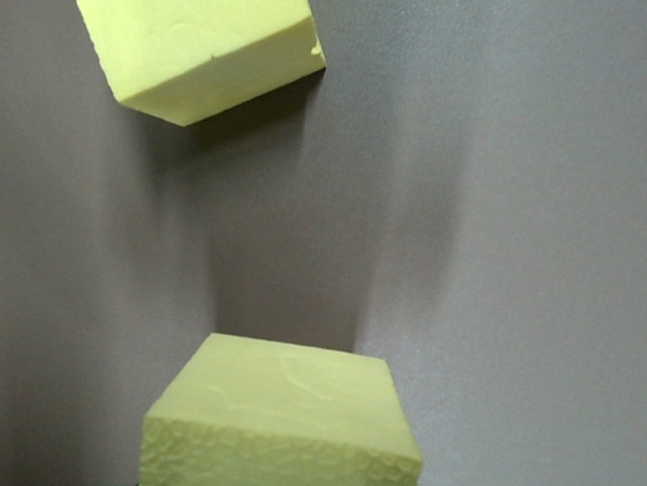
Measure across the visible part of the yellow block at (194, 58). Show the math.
Physical size ≈ 7.7 cm
Opposite edges: (100, 58), (324, 58)
Apparent size = 324 − 100 = 224 px
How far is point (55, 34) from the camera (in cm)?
19.6
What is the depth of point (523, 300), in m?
0.20
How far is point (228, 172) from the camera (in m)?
0.20
